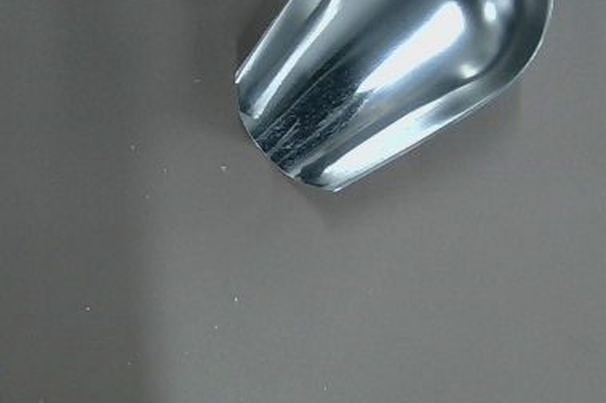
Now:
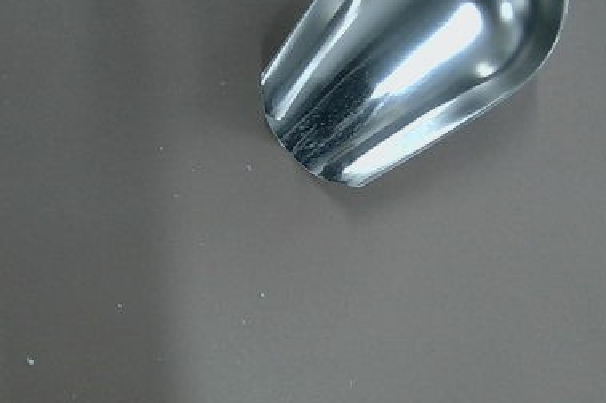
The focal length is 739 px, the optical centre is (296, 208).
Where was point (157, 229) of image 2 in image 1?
[128, 230]
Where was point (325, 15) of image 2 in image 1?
[303, 11]
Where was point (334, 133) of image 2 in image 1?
[312, 134]
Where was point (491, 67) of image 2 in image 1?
[475, 68]
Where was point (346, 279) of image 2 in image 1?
[322, 283]
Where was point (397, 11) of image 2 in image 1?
[377, 10]
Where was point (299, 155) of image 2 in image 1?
[275, 157]
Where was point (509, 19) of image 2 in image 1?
[492, 20]
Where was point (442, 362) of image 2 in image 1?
[419, 368]
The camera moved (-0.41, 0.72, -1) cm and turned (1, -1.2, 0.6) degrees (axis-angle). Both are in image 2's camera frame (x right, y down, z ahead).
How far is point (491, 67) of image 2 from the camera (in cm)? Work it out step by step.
Match in image 1: (475, 68)
Lens distortion: small
Without the rotation = (475, 68) rotated by (-1, 1.2, -0.6) degrees = (489, 79)
Shift in y = 79 - 67 = 12 px
Pixels from centre = 79 - 208 = -129 px
Depth = (focal length * move down - pixels from centre * move ahead) / shift = (739 * 0.72 - (-129) * (-1)) / 12 = (532.08 - 129) / 12 = 403.08 / 12 = 33.6 cm
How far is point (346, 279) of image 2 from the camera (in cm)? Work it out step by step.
Match in image 1: (322, 283)
Lens distortion: small
Without the rotation = (322, 283) rotated by (-1, 1.2, -0.6) degrees = (338, 296)
Shift in y = 296 - 279 = 17 px
Pixels from centre = 296 - 208 = 88 px
Depth = (focal length * move down - pixels from centre * move ahead) / shift = (739 * 0.72 - 88 * (-1)) / 17 = (532.08 - (-88)) / 17 = 620.08 / 17 = 36.5 cm
